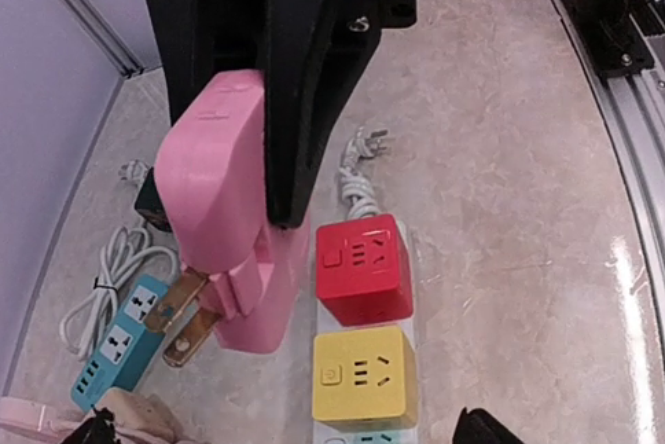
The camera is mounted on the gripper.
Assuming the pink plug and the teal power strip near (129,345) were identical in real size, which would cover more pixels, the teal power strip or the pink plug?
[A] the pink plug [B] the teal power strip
A
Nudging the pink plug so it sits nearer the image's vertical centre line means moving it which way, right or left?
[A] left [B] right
B
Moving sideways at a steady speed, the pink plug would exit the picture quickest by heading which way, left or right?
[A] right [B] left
B
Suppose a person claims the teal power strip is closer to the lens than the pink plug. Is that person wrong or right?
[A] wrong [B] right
A
